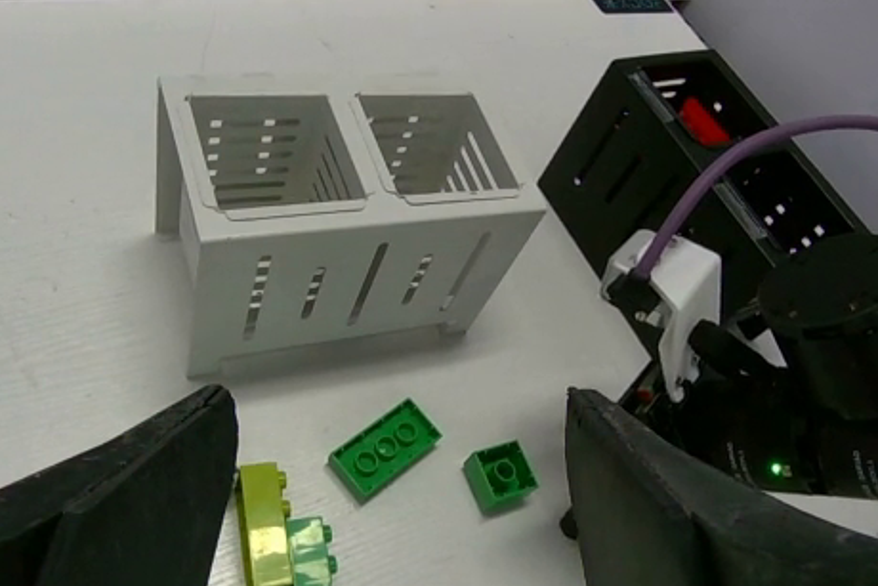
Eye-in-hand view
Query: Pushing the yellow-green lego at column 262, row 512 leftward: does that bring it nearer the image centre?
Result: no
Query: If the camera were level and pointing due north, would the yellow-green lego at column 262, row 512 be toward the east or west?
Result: west
